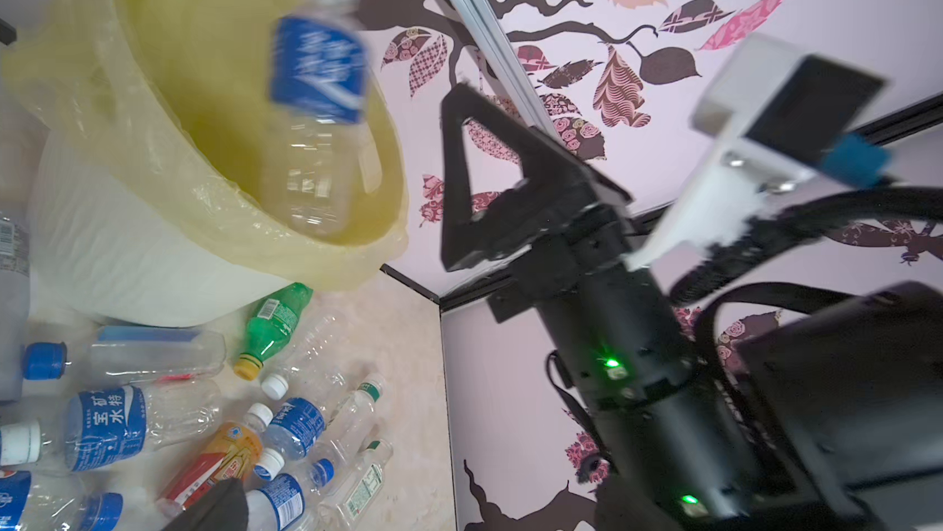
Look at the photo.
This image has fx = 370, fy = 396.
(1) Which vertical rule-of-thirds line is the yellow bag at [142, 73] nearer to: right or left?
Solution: Left.
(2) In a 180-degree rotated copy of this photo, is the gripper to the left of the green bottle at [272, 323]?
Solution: Yes.
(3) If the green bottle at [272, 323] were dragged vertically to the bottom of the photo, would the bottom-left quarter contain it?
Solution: Yes.
